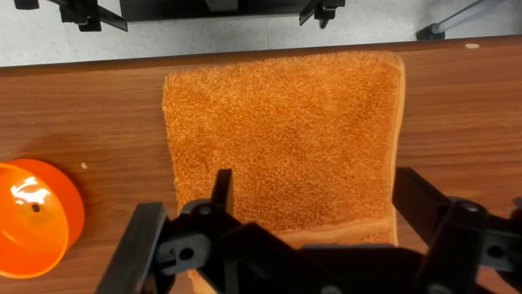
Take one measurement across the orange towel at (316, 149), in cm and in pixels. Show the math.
Physical size ~ 18.7 cm
Edge pixels: (172, 155), (396, 146)
Size in pixels = sqrt((396 - 172)**2 + (155 - 146)**2) = 224 px
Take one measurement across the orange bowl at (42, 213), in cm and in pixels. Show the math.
Physical size ~ 9.1 cm
Edge pixels: (42, 161), (42, 274)
Size in pixels = 274 - 161 = 113 px
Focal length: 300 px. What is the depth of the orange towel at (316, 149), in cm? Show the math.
Depth = focal length * physical size / size in pixels = 300 * 18.7 / 224 = 25.0 cm
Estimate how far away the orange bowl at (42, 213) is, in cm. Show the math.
Depth = focal length * physical size / size in pixels = 300 * 9.1 / 113 = 24.2 cm
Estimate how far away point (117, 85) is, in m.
0.241
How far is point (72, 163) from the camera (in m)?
0.256
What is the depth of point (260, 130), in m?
0.241
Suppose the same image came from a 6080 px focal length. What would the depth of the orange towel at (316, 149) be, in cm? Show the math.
Depth = focal length * physical size / size in pixels = 6080 * 18.7 / 224 = 507.6 cm
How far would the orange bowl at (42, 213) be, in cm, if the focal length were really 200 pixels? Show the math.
Depth = focal length * physical size / size in pixels = 200 * 9.1 / 113 = 16.1 cm
